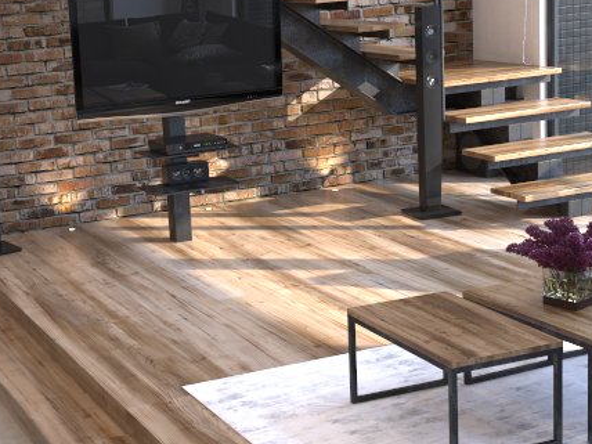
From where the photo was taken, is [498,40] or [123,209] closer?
[123,209]

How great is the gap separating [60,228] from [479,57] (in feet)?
10.2

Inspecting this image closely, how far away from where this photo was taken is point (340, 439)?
411 centimetres

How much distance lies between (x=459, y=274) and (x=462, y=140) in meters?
2.55

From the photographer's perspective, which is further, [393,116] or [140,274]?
[393,116]

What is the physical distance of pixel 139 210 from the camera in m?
7.59

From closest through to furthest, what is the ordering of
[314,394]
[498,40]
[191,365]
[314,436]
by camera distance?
[314,436]
[314,394]
[191,365]
[498,40]

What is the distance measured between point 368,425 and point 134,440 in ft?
2.76

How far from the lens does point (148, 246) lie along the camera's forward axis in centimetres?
680

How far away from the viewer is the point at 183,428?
13.9ft

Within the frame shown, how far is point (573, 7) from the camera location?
7.68 m

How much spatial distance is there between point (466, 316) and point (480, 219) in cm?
297

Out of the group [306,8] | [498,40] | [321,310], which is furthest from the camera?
[498,40]

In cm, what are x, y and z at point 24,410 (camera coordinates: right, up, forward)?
(-106, -74, 471)

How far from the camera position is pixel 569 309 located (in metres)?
4.25

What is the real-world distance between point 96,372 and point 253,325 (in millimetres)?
819

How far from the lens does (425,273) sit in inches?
239

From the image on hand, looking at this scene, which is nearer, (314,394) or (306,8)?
(314,394)

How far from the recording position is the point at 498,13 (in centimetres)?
821

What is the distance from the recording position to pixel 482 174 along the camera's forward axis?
327 inches

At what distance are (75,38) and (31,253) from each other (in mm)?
1290

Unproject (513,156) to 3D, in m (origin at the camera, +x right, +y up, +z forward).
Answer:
(1.20, 0.36, 7.05)

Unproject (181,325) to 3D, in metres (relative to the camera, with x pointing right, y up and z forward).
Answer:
(-0.50, -0.46, 5.38)
